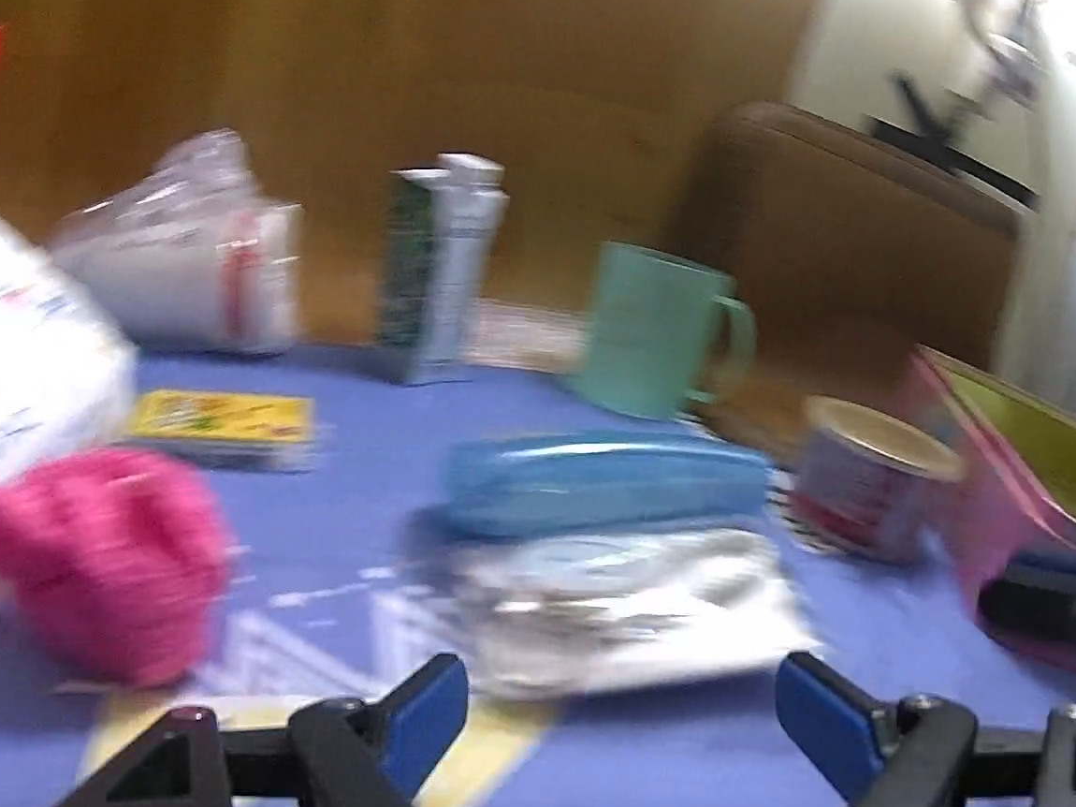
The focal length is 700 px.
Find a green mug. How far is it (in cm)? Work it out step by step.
Location: (662, 337)
Edge pixels: (587, 318), (748, 362)
Span in the image = √((748 − 587)² + (362 − 318)²) = 167 px
True span ≈ 10.6 cm
Distance = focal length × true span / span in the image = 700 × 10.6 / 167 = 44.4 cm
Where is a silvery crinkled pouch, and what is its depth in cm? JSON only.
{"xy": [624, 600], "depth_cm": 21.7}
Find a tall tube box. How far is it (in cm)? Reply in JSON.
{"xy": [438, 272], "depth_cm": 35.9}
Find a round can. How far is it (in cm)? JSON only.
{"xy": [877, 469], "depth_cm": 31.7}
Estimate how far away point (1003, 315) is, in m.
0.605
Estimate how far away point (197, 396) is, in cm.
26.9
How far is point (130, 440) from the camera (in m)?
0.227
